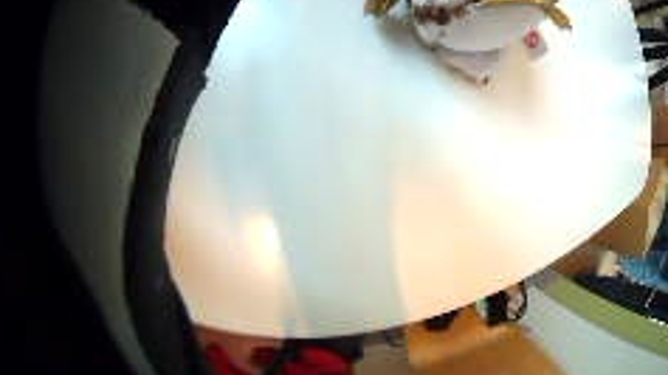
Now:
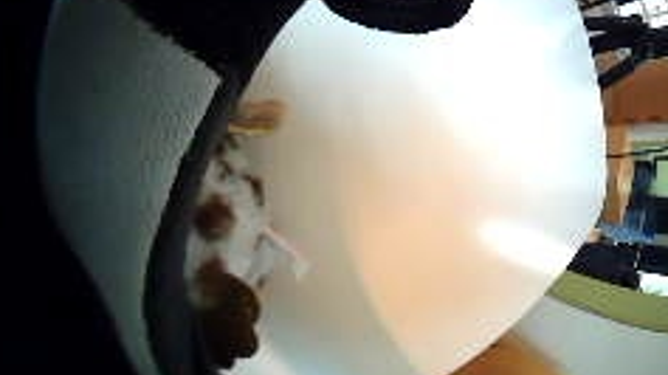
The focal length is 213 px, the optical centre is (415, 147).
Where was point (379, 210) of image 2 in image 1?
[545, 79]
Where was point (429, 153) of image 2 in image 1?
[565, 63]
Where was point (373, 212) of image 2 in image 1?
[543, 78]
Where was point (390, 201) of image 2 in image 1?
[550, 77]
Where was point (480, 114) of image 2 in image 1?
[584, 57]
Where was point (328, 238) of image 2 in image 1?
[524, 81]
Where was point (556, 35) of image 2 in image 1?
[619, 37]
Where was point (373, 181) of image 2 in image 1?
[544, 63]
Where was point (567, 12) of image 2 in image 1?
[626, 26]
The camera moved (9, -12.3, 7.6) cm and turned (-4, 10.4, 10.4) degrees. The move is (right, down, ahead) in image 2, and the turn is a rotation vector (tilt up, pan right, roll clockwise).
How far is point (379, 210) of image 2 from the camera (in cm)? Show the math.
Match in image 1: (545, 79)
Lens distortion: too large to triangulate
Estimated depth ≈ 10.4 cm
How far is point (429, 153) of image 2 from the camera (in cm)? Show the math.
Match in image 1: (565, 63)
Lens distortion: too large to triangulate
Estimated depth ≈ 11.5 cm
